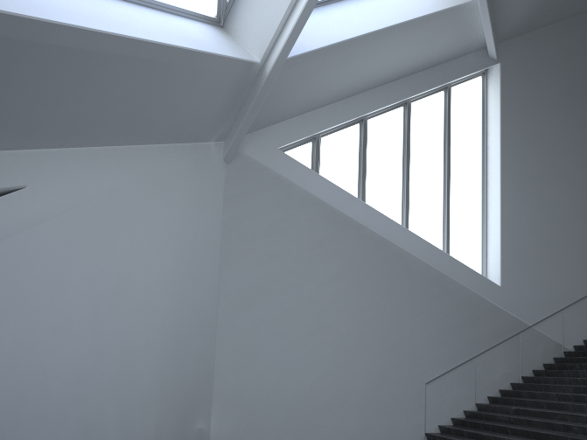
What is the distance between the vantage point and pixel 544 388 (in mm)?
17396

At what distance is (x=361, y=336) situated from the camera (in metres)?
16.9

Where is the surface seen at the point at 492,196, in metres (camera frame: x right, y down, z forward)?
(5.11, -0.61, 19.88)

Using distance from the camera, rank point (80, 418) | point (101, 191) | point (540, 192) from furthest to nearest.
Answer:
point (540, 192) → point (101, 191) → point (80, 418)

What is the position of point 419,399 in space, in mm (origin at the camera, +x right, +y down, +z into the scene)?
(2861, 4072, 17445)

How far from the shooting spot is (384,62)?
17.4 metres

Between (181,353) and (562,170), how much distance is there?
12194mm

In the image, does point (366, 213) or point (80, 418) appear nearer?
point (80, 418)

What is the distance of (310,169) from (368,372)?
4.62m

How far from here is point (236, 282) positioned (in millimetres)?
15658

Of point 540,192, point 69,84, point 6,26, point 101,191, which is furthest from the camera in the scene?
point 540,192

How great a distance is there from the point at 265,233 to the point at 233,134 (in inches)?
85.5

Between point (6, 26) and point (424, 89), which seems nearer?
point (6, 26)

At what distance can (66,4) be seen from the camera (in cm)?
953

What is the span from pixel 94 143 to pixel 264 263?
5.36m

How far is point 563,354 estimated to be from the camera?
19.9 meters

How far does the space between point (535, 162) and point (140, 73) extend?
497 inches

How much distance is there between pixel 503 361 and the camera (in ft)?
61.8

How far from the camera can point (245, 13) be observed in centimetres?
1406

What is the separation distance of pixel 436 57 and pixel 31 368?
12.6 meters

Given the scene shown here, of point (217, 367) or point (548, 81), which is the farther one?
point (548, 81)

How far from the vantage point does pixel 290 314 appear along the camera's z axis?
16146 millimetres

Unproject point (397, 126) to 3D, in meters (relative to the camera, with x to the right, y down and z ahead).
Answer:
(2.56, -2.29, 19.07)
